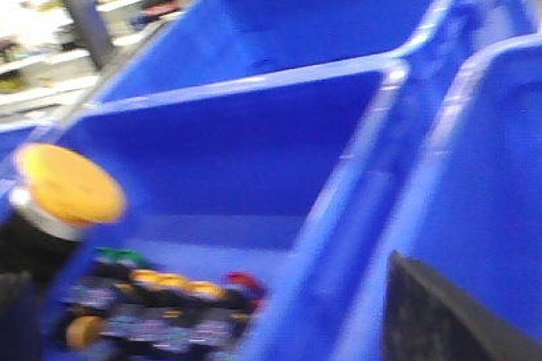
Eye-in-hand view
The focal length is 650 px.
- From the jaws, how far left or right is the blue crate at pixel <510, 206>?
- Right 8.1 inches
